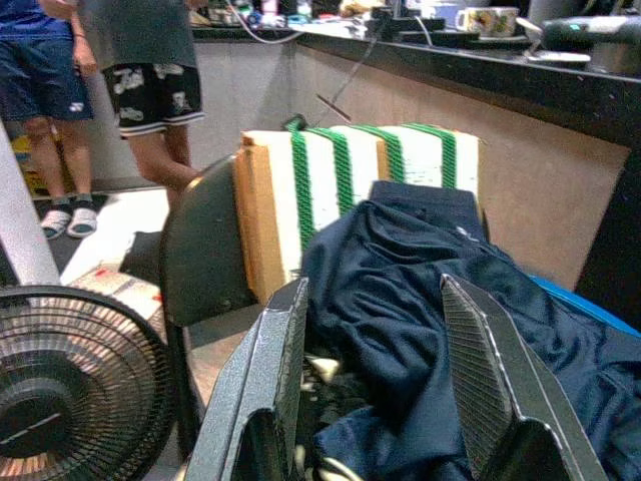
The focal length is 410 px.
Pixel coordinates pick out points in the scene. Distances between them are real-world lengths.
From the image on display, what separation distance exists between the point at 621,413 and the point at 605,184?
304 mm

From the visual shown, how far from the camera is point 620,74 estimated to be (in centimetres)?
41.8

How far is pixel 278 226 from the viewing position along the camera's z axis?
1.192 feet

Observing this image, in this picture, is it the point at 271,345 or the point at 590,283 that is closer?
the point at 271,345

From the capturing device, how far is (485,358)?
76mm

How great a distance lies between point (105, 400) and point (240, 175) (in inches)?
14.59

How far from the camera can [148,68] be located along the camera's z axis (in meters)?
1.105

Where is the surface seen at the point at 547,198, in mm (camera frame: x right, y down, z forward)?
(286, -51, 523)

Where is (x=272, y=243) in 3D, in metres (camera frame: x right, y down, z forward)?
(-0.047, 0.004, 0.363)

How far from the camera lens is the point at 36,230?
107.0 centimetres

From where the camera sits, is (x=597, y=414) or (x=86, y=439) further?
(x=86, y=439)

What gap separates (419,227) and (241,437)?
296 mm

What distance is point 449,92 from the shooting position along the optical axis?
2.348 feet

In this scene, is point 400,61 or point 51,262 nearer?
point 400,61

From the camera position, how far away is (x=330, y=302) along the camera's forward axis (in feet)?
0.993

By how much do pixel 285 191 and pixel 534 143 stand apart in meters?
0.366

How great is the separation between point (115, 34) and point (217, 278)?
3.112 feet

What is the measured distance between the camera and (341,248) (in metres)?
0.317

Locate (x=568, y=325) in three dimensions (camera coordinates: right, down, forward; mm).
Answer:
(180, 64, 300)

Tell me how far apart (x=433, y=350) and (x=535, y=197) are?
0.402 meters

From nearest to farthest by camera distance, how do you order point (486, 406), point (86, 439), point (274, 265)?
point (486, 406) < point (274, 265) < point (86, 439)

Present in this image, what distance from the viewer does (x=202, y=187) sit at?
0.439 meters

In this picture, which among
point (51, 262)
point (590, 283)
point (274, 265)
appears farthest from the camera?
point (51, 262)
